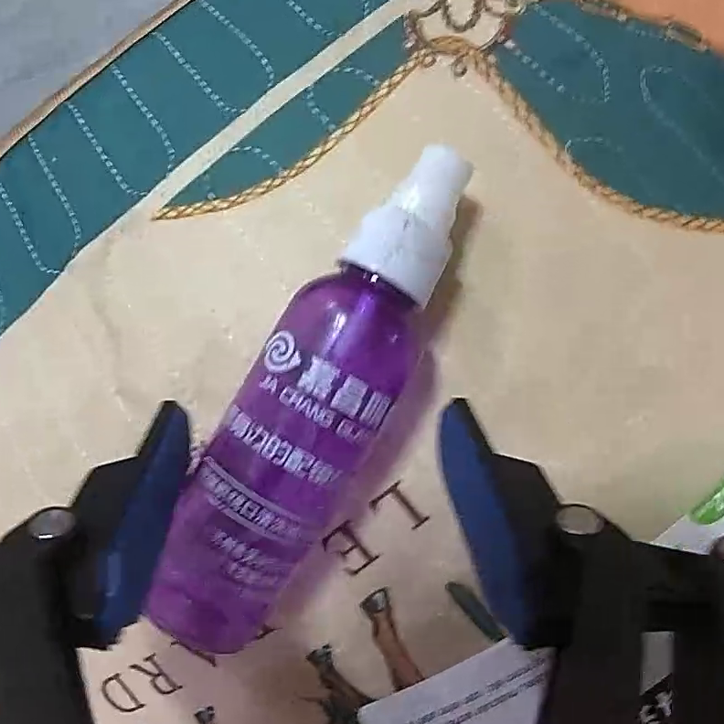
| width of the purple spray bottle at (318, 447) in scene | 28 mm |
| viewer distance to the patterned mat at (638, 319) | 123 mm |
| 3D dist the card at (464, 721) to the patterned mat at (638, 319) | 103 mm |
